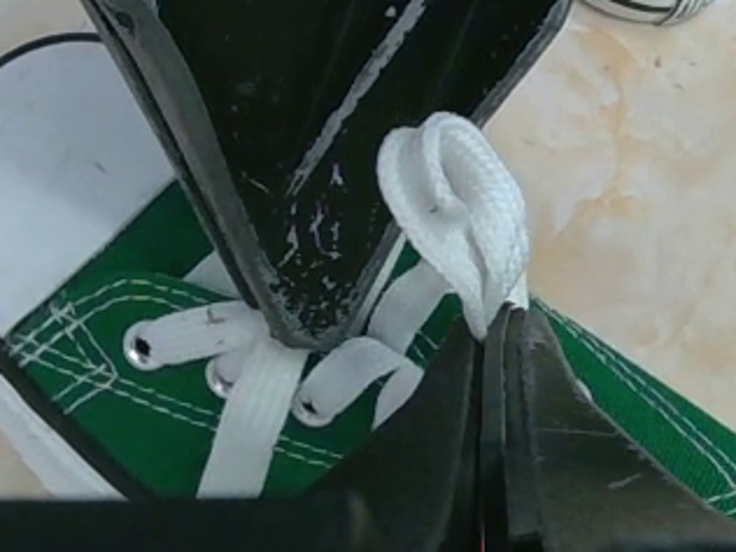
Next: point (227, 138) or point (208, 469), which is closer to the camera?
Point (227, 138)

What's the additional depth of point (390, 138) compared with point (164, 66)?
2.6 centimeters

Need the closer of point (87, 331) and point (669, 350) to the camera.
Point (87, 331)

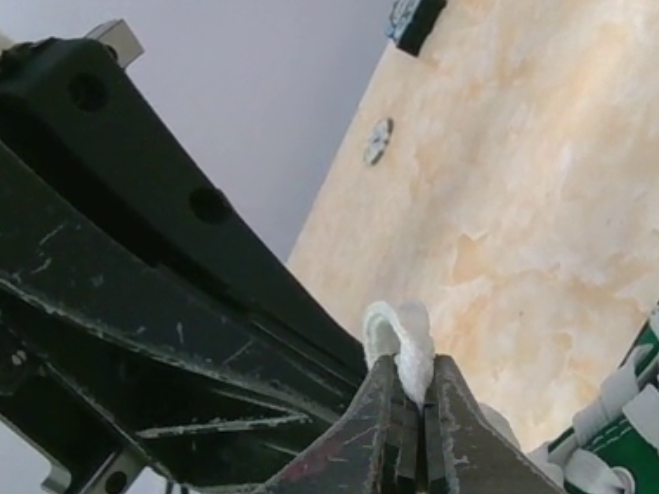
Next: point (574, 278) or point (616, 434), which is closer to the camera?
Point (616, 434)

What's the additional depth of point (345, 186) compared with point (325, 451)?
53.8 centimeters

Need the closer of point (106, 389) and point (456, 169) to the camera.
Point (106, 389)

